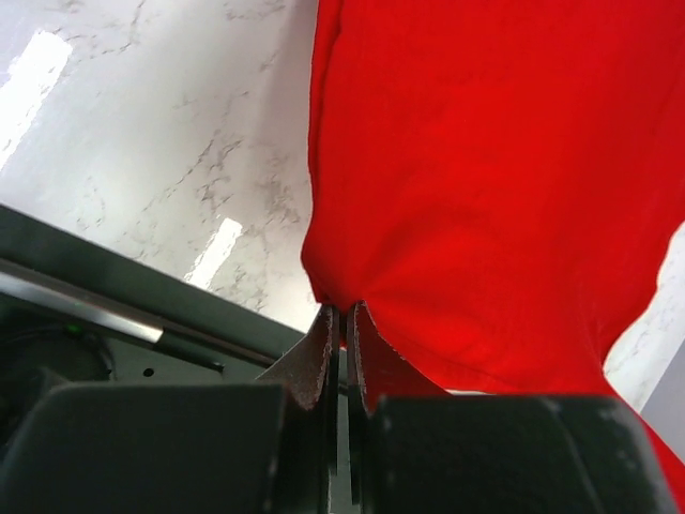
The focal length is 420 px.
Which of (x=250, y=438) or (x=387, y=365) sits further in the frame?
(x=387, y=365)

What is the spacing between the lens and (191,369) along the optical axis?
0.279 m

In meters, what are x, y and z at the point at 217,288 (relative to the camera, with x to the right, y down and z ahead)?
(-0.088, 0.020, 0.281)

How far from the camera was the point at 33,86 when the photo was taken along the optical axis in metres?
0.203

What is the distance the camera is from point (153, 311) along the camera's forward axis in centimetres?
26.8

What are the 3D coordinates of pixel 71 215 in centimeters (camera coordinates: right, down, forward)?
(-15.2, -2.3, 22.7)

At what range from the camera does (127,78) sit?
220 mm

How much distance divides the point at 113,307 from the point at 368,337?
0.207 m

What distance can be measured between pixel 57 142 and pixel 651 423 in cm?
95.9

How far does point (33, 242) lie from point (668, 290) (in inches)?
30.33

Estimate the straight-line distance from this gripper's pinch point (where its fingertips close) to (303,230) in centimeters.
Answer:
15.7

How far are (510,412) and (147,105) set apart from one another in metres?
0.251

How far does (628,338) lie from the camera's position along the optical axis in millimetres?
611

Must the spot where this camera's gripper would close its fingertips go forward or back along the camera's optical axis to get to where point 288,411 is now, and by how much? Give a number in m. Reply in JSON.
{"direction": "back", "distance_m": 0.109}

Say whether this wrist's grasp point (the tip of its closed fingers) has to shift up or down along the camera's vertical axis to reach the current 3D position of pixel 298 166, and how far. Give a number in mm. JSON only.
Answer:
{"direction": "up", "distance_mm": 80}

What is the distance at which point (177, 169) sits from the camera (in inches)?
9.69

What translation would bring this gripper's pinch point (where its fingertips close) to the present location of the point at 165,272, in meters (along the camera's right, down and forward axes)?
(-0.113, -0.010, 0.112)

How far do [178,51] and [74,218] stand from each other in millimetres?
108

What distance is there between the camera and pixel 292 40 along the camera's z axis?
25.5 centimetres

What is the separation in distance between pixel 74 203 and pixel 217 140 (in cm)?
8.6

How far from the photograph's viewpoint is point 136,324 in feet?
0.847

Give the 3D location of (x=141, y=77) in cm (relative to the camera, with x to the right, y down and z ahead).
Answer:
(-11.1, -9.7, 22.3)

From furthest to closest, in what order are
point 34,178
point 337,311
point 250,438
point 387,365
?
point 34,178
point 337,311
point 387,365
point 250,438

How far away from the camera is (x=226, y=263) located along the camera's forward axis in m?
0.278

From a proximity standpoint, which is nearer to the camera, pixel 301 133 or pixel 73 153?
pixel 73 153

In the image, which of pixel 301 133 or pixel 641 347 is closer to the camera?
pixel 301 133

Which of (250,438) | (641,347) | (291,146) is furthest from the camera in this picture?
(641,347)
